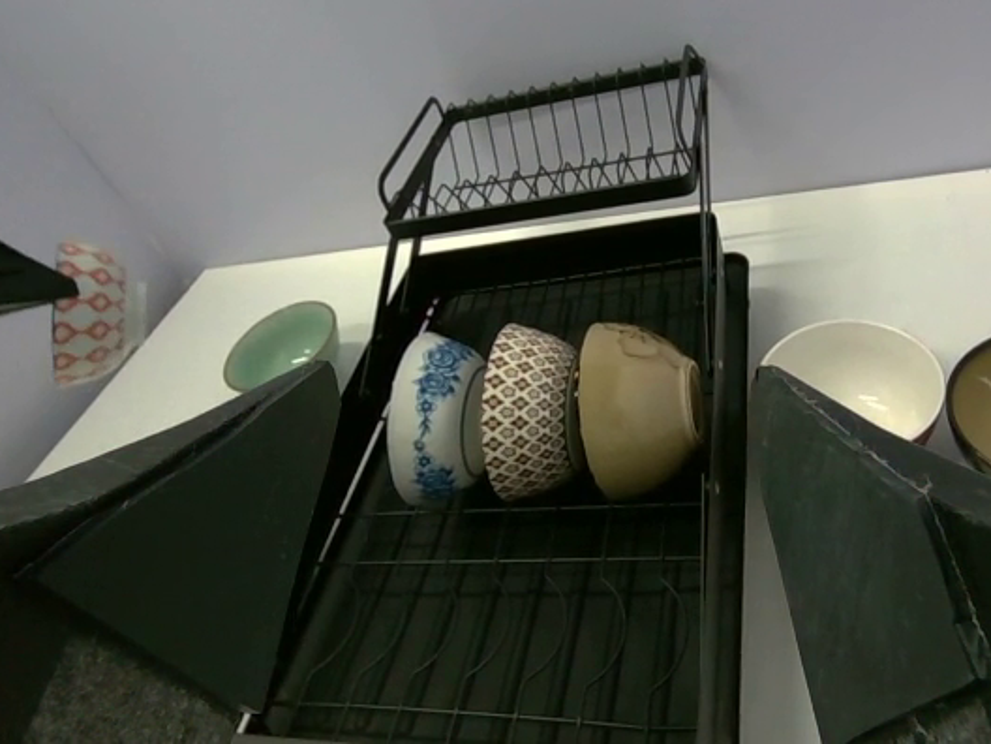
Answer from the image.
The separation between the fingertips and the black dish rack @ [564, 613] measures 14 inches.
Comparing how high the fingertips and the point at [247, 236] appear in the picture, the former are lower.
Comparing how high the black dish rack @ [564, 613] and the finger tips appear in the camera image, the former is lower.
